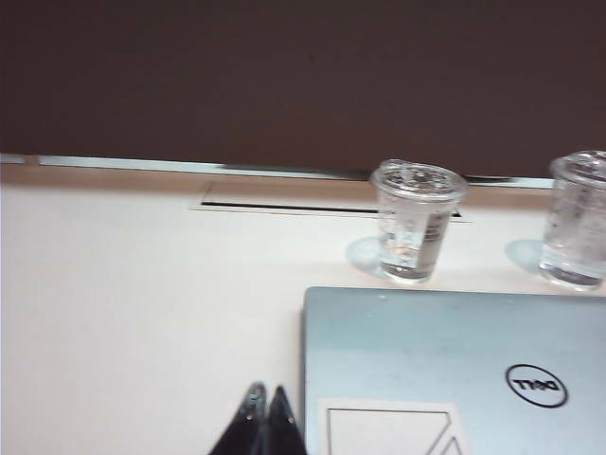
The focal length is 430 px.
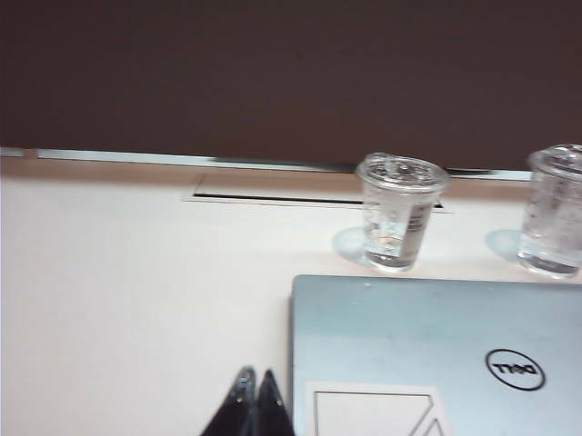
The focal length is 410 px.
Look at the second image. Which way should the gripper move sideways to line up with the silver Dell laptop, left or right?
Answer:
Right.
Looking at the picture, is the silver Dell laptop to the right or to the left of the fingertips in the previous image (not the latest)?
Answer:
Right.
